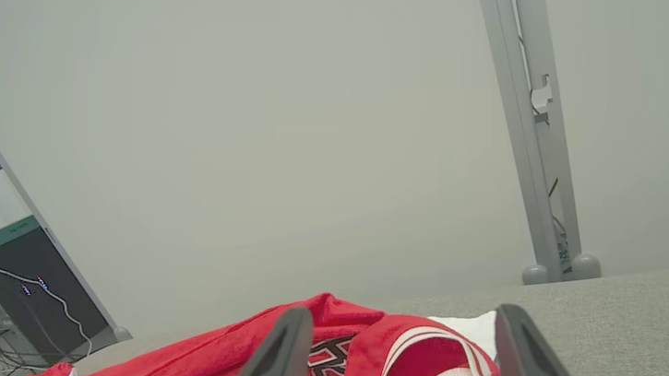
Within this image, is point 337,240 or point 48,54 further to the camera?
point 48,54

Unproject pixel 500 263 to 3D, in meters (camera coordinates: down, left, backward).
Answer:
(0.112, -0.255, -0.670)

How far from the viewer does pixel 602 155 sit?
0.576 meters

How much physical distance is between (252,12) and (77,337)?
67.81 inches

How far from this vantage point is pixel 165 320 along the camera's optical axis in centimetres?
102.2

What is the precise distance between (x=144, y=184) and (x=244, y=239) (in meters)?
0.209

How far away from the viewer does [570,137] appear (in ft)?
1.930

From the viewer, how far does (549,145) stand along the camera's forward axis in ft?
1.977

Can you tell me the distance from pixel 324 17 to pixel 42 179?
690 mm

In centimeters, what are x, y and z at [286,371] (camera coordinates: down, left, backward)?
(3.4, 0.9, -8.1)

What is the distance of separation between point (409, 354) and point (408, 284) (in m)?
0.523

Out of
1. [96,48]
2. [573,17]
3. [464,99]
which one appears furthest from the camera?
[96,48]

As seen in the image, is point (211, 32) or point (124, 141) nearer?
point (211, 32)

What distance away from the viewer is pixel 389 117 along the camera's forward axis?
0.672m

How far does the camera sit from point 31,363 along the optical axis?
1.780 metres

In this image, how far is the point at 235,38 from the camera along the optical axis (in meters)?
0.731

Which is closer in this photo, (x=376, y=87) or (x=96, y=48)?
(x=376, y=87)

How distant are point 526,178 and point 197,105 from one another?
523 mm

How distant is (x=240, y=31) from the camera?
725mm

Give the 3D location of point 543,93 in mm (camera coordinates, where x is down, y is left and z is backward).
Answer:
(-123, -268, -589)

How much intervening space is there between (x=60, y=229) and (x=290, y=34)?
69.2cm

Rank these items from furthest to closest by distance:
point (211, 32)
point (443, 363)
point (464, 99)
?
point (211, 32)
point (464, 99)
point (443, 363)

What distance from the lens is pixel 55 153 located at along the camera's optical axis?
960 millimetres
